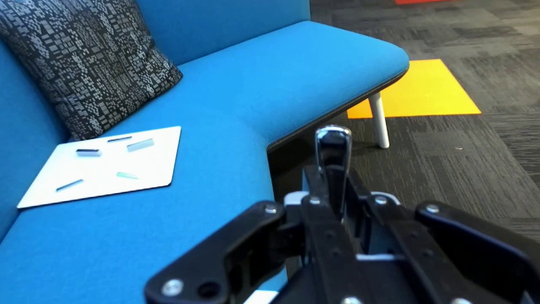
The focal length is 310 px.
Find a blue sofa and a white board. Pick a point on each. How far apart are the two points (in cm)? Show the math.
Blue sofa: pixel (228, 169), depth ≈ 64.5 cm
White board: pixel (109, 164), depth ≈ 68.7 cm
Offset across the image ≈ 26.9 cm
Depth offset = 68.7 - 64.5 = 4.2 cm
Total distance = √(offset across the image² + depth offset²) = √(26.9² + 4.2²) = 27.2 cm
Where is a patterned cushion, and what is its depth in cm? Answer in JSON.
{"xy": [90, 63], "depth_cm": 77.3}
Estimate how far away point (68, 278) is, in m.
0.479
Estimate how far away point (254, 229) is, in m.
0.108
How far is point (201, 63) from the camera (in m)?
1.095
